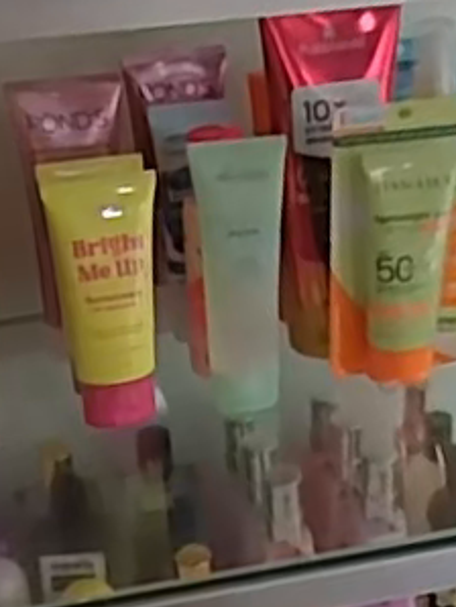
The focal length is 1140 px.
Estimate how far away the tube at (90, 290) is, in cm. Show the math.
Opposite edges: (93, 157), (127, 427)
Real size ≈ 13.4 cm
Apparent size = √((127 - 93)² + (427 - 157)²) = 272 px
Distance = focal length × real size / apparent size = 1140 × 13.4 / 272 = 56.2 cm
